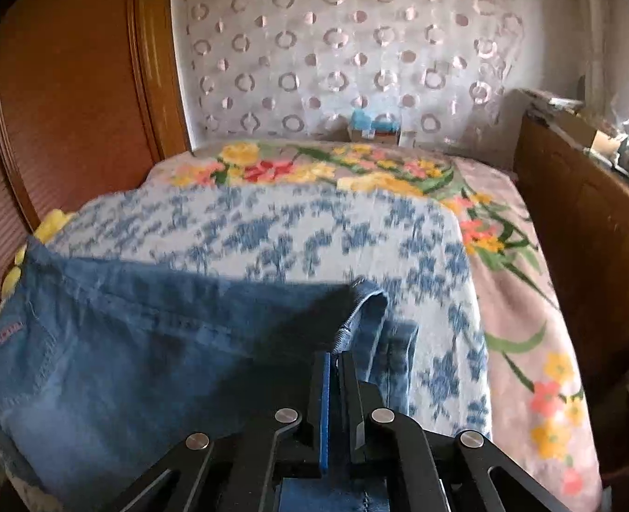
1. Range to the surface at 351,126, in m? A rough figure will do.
1.75
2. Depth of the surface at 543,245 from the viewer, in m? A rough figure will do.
1.20
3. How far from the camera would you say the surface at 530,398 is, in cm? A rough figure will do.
34
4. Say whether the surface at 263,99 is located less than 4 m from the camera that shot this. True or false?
true
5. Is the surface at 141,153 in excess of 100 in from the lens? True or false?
false
